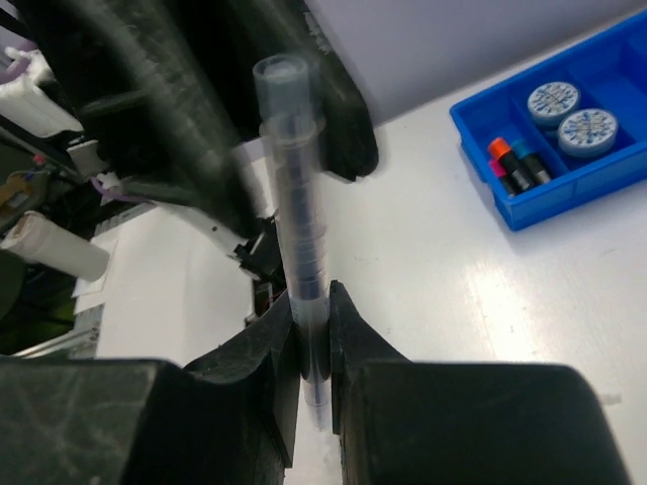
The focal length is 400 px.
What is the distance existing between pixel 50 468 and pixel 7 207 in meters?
2.900

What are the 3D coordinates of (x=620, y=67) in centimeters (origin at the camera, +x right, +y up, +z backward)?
(42.5, 25.5, -57.9)

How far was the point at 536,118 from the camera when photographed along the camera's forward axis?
1.779ft

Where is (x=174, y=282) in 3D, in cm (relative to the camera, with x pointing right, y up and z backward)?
(-31.7, -8.6, -79.5)

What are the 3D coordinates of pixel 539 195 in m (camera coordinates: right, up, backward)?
(0.252, 0.054, -0.479)

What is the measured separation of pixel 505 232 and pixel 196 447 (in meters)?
0.580

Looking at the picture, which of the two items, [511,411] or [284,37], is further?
[284,37]

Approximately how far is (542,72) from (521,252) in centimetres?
26.2

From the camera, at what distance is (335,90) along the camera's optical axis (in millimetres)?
86

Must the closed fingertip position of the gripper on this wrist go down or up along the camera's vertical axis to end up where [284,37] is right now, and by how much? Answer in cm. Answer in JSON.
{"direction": "up", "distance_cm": 6.9}

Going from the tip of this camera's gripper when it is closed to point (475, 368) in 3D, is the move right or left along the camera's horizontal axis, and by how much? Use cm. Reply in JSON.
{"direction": "right", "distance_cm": 1.8}

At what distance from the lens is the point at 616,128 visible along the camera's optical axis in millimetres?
480

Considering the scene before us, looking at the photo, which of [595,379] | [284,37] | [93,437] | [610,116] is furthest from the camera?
[610,116]

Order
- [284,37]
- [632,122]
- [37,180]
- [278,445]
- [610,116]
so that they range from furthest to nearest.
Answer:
[37,180]
[632,122]
[610,116]
[284,37]
[278,445]

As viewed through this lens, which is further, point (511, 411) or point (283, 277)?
point (283, 277)

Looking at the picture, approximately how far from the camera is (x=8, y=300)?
5.950ft

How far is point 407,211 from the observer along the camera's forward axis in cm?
64.1

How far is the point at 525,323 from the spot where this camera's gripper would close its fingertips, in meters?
0.431

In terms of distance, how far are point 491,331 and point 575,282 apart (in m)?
0.119

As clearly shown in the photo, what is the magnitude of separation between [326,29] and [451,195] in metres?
0.336

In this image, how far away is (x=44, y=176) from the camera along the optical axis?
7.471 ft

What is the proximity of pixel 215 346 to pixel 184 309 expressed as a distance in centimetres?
11.7

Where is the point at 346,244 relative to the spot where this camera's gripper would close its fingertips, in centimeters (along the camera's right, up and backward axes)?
(2.9, 1.2, -51.4)

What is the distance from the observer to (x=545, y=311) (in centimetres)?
48.9

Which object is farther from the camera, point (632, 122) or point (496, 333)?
point (632, 122)

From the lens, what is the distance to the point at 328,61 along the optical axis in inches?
3.43

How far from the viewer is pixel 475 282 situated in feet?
1.779
